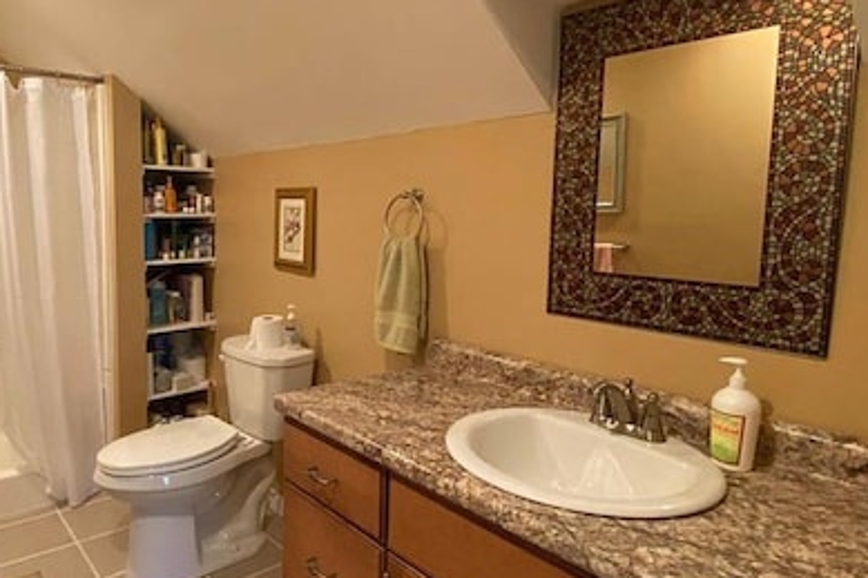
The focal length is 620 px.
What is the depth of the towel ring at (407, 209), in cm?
192.6
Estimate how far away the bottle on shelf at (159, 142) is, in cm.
277.3
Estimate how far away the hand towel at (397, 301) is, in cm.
184.8
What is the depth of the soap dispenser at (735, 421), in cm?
113.8
